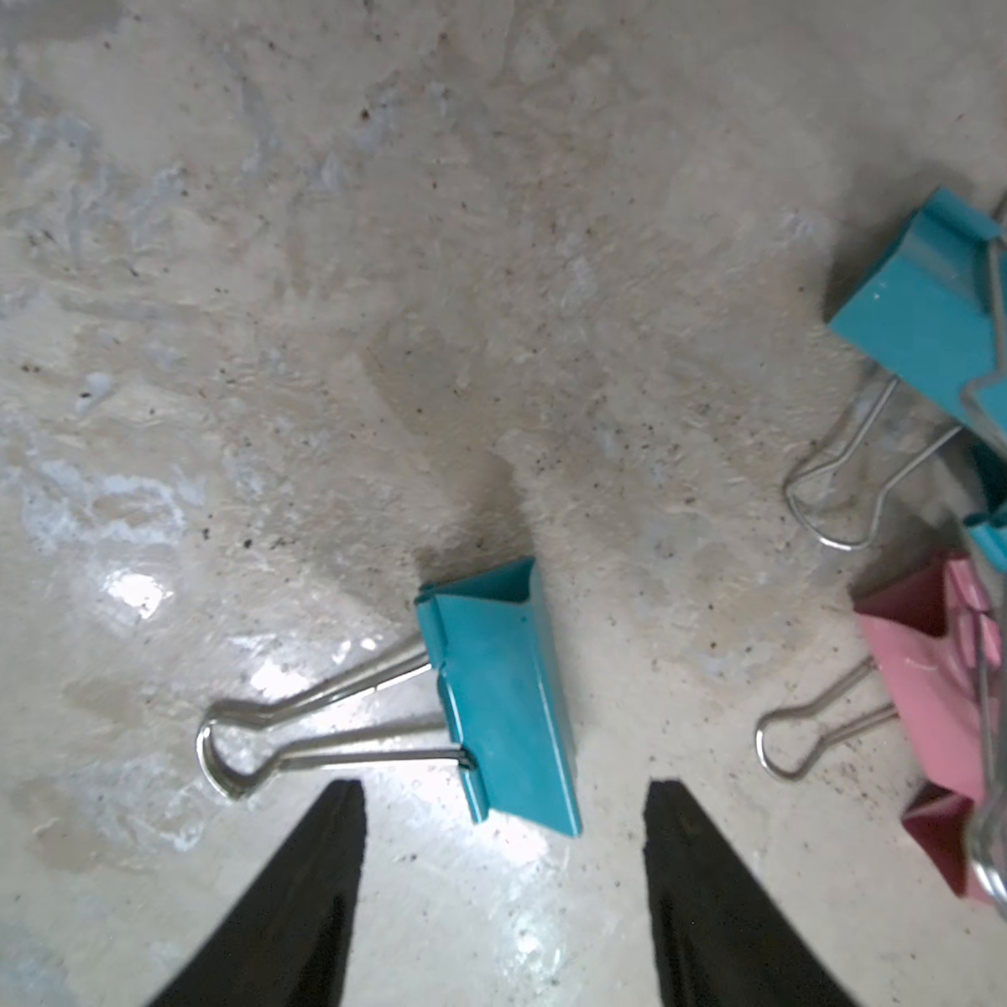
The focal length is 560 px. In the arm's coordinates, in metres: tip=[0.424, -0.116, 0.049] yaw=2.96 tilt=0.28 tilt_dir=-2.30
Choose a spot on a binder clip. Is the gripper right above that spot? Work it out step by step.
Binder clip: at (482, 617)
Going straight down, the gripper lands at: (495, 727)
Error right in the image ≈ -0.003 m
Error up in the image ≈ 0.024 m
Image right, in the arm's axes = (cos(yaw), sin(yaw)) = (cos(2.96), sin(2.96)) = (-0.984, 0.181)
Image up, in the arm's axes = (-sin(yaw), cos(yaw)) = (-0.181, -0.984)
Move = error right × image right + error up × image up = -0.003 × (-0.984, 0.181) + 0.024 × (-0.181, -0.984) = (-0.001, -0.024) m
Goal = tip + move = (0.424, -0.116) + (-0.001, -0.024) = (0.423, -0.140) m
Length of the move = √((-0.001)² + (-0.024)²) = 0.024 m
Lined up (within 0.02 m)? 0.024 ≥ 0.02, so no
